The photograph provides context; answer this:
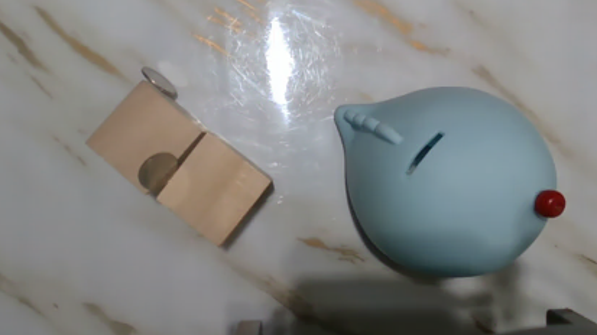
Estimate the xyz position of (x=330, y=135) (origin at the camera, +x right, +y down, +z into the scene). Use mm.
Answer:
(21, -21, 428)

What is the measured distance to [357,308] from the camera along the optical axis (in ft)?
1.41

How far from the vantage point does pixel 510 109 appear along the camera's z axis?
13.74 inches

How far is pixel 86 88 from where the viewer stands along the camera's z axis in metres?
0.42

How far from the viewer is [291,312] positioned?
0.43 meters

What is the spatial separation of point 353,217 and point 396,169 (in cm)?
10.3

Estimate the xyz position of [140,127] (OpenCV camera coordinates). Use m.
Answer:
(-0.091, -0.023, 0.378)

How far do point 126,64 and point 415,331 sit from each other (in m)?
0.26

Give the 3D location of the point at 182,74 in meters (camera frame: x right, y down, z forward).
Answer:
(-0.076, -0.061, 0.426)

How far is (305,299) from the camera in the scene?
16.91 inches

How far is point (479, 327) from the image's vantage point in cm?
43.2

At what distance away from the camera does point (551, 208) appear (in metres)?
0.32

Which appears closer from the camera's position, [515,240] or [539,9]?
[515,240]

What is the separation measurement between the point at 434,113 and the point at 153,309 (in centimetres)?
22.4

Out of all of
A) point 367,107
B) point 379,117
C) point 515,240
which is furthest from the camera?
point 367,107

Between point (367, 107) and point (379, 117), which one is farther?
point (367, 107)

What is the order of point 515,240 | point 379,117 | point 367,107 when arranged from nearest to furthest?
point 515,240, point 379,117, point 367,107

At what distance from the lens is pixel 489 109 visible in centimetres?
33.9

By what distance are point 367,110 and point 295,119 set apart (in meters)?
0.05

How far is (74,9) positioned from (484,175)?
279mm

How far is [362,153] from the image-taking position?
1.211 ft

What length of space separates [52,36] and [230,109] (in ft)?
0.41

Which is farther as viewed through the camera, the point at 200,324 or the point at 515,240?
the point at 200,324
